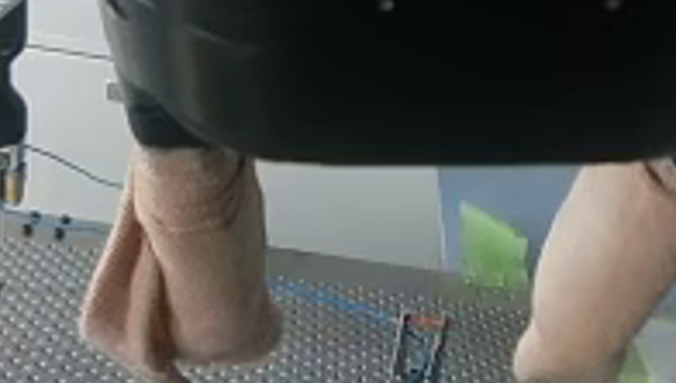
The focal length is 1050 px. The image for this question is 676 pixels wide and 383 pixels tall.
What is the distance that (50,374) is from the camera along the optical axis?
0.81 metres

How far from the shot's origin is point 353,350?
36.54 inches

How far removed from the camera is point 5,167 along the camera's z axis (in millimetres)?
819

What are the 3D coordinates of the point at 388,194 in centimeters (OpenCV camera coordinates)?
(6.4, 0.5, 134.9)

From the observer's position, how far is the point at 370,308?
1.00 metres

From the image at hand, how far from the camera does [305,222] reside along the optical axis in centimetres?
135.6

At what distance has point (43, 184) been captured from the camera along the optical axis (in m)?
1.42

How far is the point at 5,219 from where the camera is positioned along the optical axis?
1.03m

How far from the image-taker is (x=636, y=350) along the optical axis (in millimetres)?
1023

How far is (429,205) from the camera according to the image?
1.35 m

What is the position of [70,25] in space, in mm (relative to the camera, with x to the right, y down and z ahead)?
(-376, -232, 1499)
